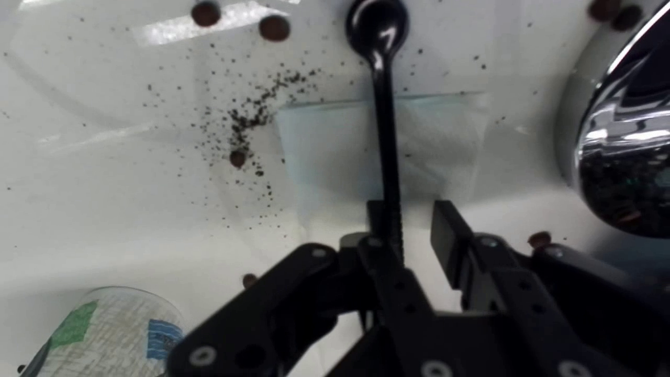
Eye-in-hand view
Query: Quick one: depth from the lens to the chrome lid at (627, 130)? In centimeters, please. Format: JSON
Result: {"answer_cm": 14.0}
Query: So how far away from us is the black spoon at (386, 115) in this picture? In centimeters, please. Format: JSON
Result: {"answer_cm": 14.2}
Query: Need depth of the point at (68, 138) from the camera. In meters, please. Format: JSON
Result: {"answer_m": 0.155}
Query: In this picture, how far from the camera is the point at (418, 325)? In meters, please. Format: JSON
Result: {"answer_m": 0.082}
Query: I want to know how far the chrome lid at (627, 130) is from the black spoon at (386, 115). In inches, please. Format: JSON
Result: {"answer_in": 3.5}
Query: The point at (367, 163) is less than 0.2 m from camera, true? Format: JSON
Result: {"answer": true}
